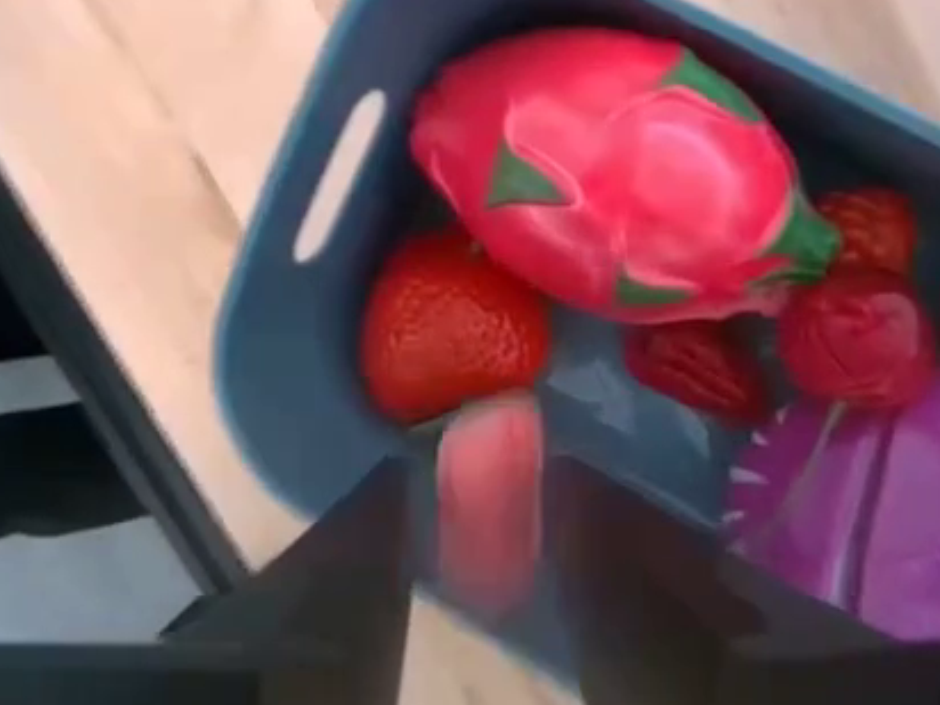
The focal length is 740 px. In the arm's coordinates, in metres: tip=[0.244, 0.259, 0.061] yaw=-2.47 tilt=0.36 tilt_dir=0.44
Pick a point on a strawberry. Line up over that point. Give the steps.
Strawberry: at (452, 327)
Going straight down, the gripper lands at: (494, 471)
Error right in the image: about -0.017 m
Error up in the image: about 0.014 m
Image right, in the arm's axes = (cos(yaw), sin(yaw)) = (cos(-2.47), sin(-2.47)) = (-0.783, -0.622)
Image up, in the arm's axes = (-sin(yaw), cos(yaw)) = (0.622, -0.783)
Move = error right * image right + error up * image up = -0.017 * (-0.783, -0.622) + 0.014 * (0.622, -0.783) = (0.022, 0.000) m
Goal = tip + move = (0.244, 0.259) + (0.022, 0.000) = (0.266, 0.259) m
Distance to move = sqrt(0.022^2 + 0.000^2) = 0.022 m
Lined up to begin with (within 0.02 m)? 0.022 >= 0.02, so no
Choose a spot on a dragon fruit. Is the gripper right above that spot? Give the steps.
Dragon fruit: at (619, 165)
Going straight down, the gripper lands at: (494, 471)
Error right in the image: about 0.013 m
Error up in the image: about 0.045 m
Image right, in the arm's axes = (cos(yaw), sin(yaw)) = (cos(-2.47), sin(-2.47)) = (-0.783, -0.622)
Image up, in the arm's axes = (-sin(yaw), cos(yaw)) = (0.622, -0.783)
Move = error right * image right + error up * image up = 0.013 * (-0.783, -0.622) + 0.045 * (0.622, -0.783) = (0.018, -0.043) m
Goal = tip + move = (0.244, 0.259) + (0.018, -0.043) = (0.262, 0.216) m
Distance to move = sqrt(0.018^2 + (-0.043)^2) = 0.047 m
Lined up (within 0.02 m)? 0.047 >= 0.02, so no
